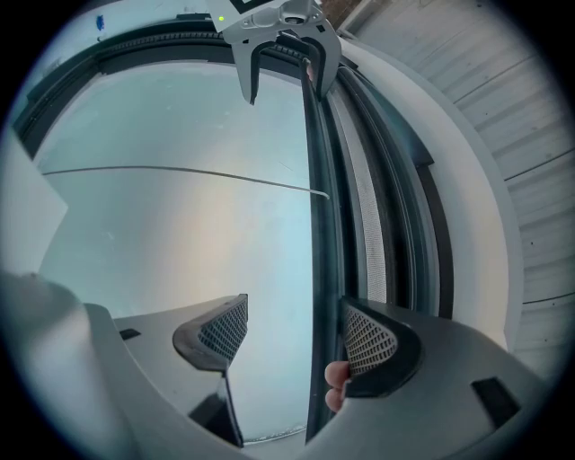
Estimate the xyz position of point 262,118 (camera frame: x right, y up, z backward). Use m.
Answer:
(-0.046, 0.193, -0.190)

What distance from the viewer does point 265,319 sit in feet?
0.44

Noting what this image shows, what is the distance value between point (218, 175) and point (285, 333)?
20.4 cm

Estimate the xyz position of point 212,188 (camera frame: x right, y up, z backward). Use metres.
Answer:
(-0.092, 0.051, -0.144)

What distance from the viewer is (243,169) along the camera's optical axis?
160 mm

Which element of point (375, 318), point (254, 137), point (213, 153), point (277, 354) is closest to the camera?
point (375, 318)

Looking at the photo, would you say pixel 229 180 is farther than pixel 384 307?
Yes

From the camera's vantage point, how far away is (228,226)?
143 millimetres

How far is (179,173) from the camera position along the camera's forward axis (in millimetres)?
133

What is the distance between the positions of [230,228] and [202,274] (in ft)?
0.19

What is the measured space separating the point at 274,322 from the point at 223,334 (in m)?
0.08

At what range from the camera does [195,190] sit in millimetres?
137

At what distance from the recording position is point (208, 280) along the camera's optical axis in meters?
0.13

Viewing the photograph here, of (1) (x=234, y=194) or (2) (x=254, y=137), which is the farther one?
(2) (x=254, y=137)

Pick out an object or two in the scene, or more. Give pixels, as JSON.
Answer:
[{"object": "bar", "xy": [322, 225]}]

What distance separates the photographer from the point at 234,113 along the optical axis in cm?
17.3

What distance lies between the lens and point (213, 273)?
5.09 inches

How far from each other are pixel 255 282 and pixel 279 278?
0.03m
